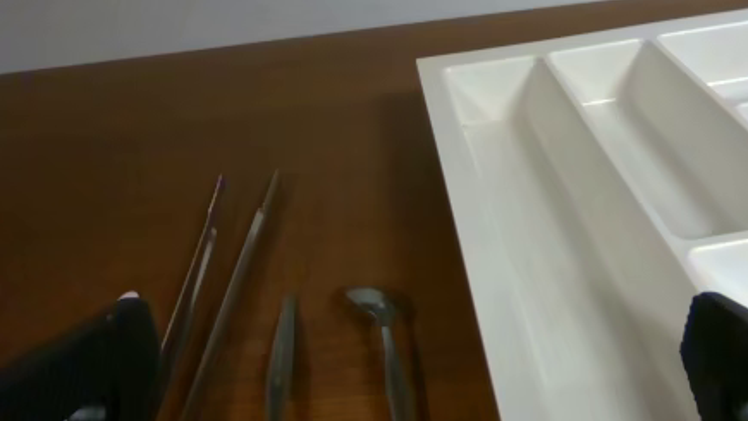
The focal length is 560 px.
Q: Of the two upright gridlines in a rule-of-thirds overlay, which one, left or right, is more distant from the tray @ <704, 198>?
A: left
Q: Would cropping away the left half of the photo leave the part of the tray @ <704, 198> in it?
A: yes
